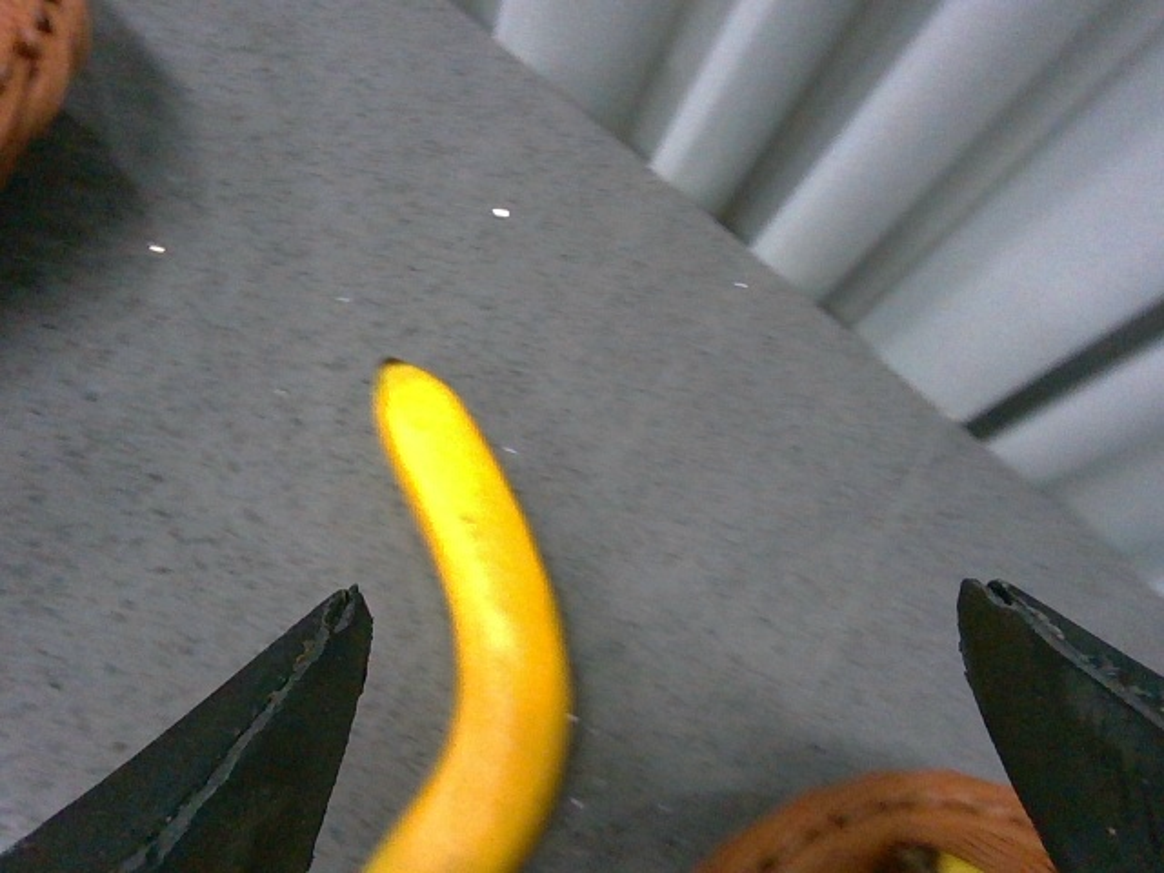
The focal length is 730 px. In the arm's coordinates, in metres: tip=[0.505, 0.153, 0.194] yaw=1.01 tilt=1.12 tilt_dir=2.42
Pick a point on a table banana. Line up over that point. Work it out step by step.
Table banana: at (479, 602)
Spot straight below the gripper: (460, 763)
Offset right in the picture ≈ 0.000 m
Offset up in the picture ≈ 0.047 m
Picture right, in the arm's axes = (cos(yaw), sin(yaw)) = (cos(1.01), sin(1.01)) = (0.532, 0.847)
Picture up, in the arm's axes = (-sin(yaw), cos(yaw)) = (-0.847, 0.532)
Move = offset right × picture right + offset up × picture up = 0.000 × (0.532, 0.847) + 0.047 × (-0.847, 0.532) = (-0.040, 0.025) m
Goal = tip + move = (0.505, 0.153) + (-0.040, 0.025) = (0.465, 0.178) m
Distance to move = √((-0.040)² + 0.025²) = 0.047 m
Lined up already (within 0.02 m)? 0.047 ≥ 0.02, so no
